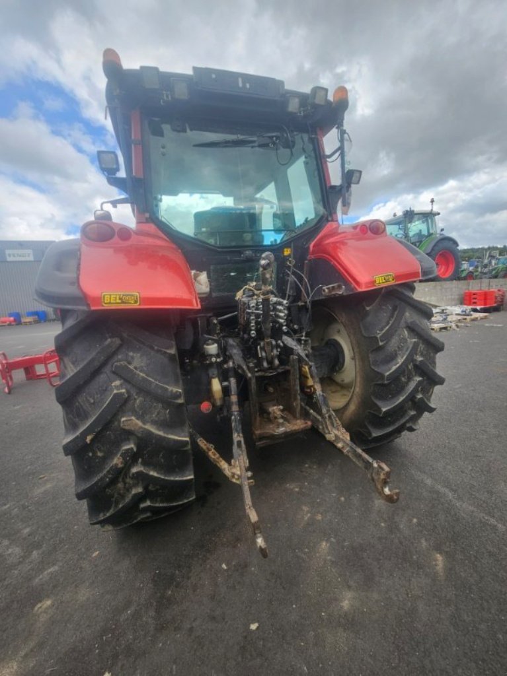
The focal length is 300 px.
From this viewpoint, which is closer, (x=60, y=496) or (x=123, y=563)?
(x=123, y=563)

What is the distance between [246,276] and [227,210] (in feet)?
1.62

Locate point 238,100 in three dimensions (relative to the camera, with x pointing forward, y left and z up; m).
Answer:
(2.07, 0.11, 1.65)

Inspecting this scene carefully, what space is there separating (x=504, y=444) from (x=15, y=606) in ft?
10.3

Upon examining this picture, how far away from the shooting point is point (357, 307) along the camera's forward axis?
185cm

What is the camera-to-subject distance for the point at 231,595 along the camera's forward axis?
4.15 feet

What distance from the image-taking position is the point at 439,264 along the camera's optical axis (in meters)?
11.8

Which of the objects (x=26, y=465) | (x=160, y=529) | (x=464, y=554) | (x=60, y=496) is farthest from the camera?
(x=26, y=465)

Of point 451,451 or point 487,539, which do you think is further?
point 451,451

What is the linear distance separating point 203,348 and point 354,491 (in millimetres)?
1259

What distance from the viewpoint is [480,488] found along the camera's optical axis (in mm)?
1810

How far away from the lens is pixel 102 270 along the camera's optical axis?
1348 mm

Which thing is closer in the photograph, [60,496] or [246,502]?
[246,502]

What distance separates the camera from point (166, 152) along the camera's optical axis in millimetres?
2047

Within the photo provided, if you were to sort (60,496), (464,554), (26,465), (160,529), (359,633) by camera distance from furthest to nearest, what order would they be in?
1. (26,465)
2. (60,496)
3. (160,529)
4. (464,554)
5. (359,633)

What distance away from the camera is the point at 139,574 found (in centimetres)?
139

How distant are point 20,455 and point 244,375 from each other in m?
2.30

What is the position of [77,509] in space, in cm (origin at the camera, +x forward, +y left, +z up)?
(188, 110, -108)

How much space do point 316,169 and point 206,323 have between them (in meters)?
1.56

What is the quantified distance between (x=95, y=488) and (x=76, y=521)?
75 centimetres

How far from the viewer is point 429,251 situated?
11.0 metres

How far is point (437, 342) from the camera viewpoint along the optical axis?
6.16 ft

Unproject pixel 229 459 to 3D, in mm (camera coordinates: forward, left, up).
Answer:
(2328, 185, -944)
